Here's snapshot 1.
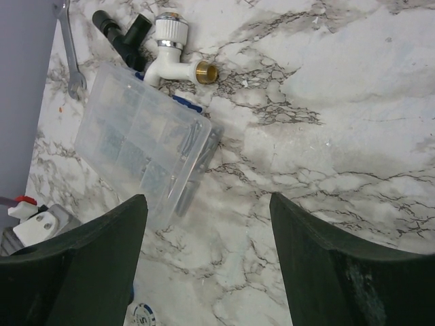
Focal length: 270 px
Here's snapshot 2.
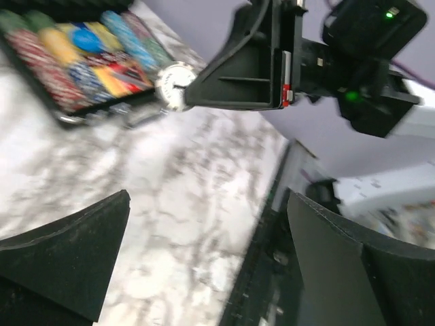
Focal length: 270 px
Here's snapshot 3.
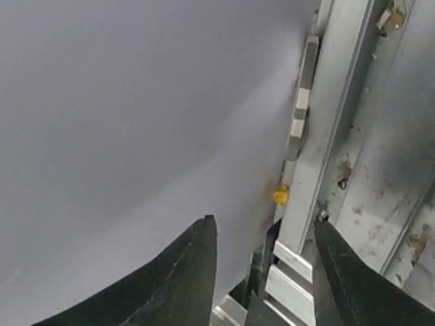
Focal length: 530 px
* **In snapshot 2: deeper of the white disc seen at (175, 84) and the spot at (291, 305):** The spot at (291, 305)
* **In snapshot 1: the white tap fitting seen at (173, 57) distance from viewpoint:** 31.5 centimeters
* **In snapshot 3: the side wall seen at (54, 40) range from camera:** 9.4 centimeters
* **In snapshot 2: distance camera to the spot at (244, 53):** 23.8 centimeters
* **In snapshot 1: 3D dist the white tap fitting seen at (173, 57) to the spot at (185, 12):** 6.8 centimeters
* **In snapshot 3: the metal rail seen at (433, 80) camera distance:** 11.3 centimeters
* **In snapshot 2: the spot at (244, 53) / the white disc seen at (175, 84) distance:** 7.1 centimeters
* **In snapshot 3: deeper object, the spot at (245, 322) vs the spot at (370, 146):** The spot at (245, 322)
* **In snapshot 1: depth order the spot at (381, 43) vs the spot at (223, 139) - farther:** The spot at (223, 139)
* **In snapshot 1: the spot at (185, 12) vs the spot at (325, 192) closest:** The spot at (325, 192)
